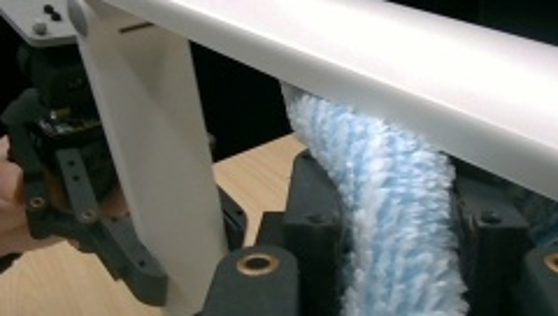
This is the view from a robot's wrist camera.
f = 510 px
how far between the cloth near column 391, row 256 and point column 152, row 314
Use a full sentence. -> Measured point to point, the cloth near column 391, row 256 and point column 152, row 314 are 0.426 meters apart.
how far between point column 512, row 101 and point column 249, row 196
Use a full sentence. -> Measured point to point, point column 512, row 101 and point column 249, row 196 are 0.551 meters apart.
how far between point column 194, row 96 and point column 187, row 82
Use a full sentence. -> Measured point to point, point column 194, row 96 and point column 187, row 82 are 0.007 meters apart.
